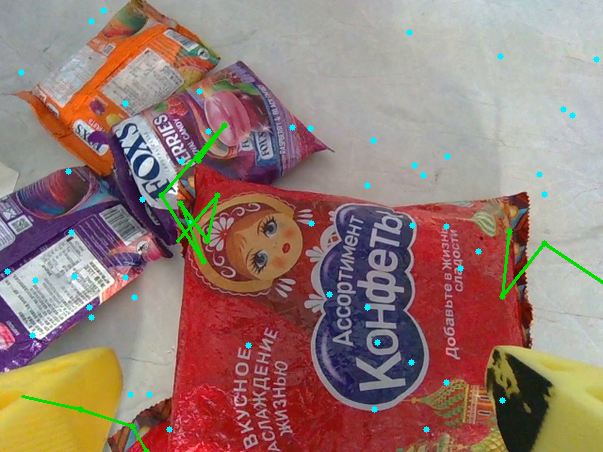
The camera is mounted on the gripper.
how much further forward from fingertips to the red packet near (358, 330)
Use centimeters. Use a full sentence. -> Projected onto the approach axis, the distance from the fingertips to the red packet near (358, 330) comes to 8.5 cm.
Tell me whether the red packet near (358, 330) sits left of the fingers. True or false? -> False
